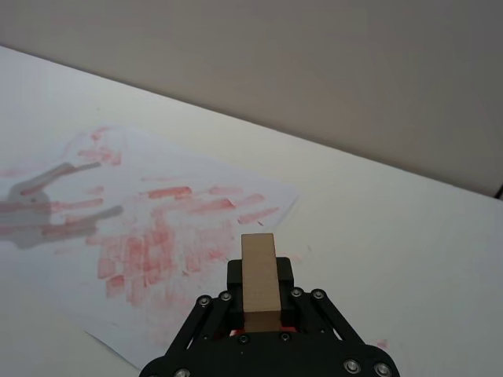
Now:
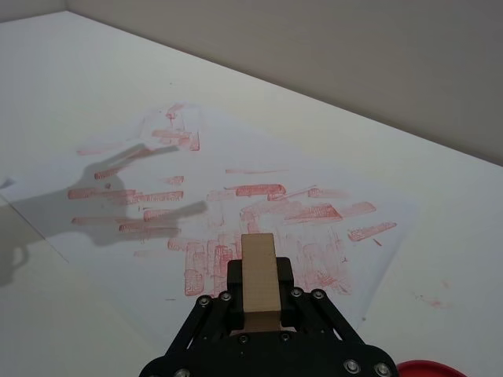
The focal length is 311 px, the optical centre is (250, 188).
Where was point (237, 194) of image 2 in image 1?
[150, 197]
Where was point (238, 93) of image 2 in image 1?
[159, 114]
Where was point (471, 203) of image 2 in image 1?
[339, 188]
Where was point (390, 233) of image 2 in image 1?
[272, 216]
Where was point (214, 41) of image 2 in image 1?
[137, 70]
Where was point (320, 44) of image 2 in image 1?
[222, 69]
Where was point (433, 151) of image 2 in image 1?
[317, 150]
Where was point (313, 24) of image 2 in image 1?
[214, 54]
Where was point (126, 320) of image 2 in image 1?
[45, 302]
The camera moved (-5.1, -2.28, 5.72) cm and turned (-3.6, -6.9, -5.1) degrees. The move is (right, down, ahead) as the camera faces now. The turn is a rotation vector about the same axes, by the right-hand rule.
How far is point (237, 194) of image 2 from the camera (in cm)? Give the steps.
Same point in image 1: (150, 197)
Lens distortion: small
Corrected for the turn = (150, 197) rotated by (3.6, 6.9, 5.1) degrees = (190, 170)
Disparity in x = 190 - 237 = -47 px
Pixels from centre = 190 - 250 = -60 px
Depth = (focal length * move right - pixels from centre * move ahead) / disparity = (311 * (-5.1) - (-60) * 5.72) / (-47) = (-1586.1 - (-343.2)) / (-47) = -1242.9 / (-47) = 26.4 cm
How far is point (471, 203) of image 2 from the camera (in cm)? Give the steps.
Same point in image 1: (339, 188)
Lens distortion: small
Corrected for the turn = (339, 188) rotated by (3.6, 6.9, 5.1) degrees = (382, 178)
Disparity in x = 382 - 471 = -89 px
Pixels from centre = 382 - 250 = 132 px
Depth = (focal length * move right - pixels from centre * move ahead) / disparity = (311 * (-5.1) - 132 * 5.72) / (-89) = (-1586.1 - 755.04) / (-89) = -2341.14 / (-89) = 26.3 cm
